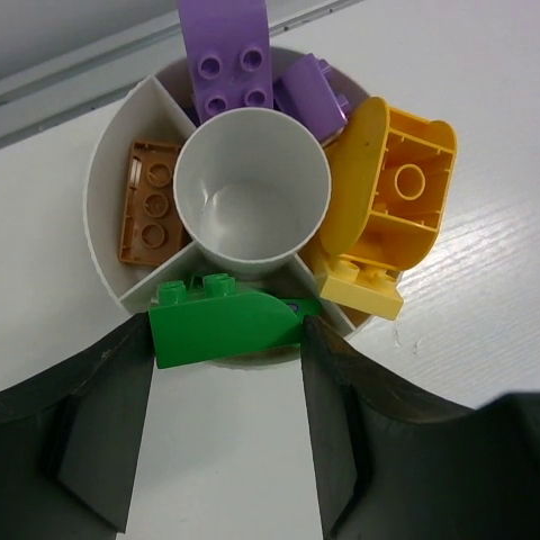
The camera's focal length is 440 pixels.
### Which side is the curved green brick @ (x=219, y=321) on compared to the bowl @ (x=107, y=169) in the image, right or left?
Right.

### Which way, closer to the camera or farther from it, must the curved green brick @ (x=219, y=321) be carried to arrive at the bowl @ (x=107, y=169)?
Farther.

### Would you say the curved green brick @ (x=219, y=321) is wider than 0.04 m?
No.

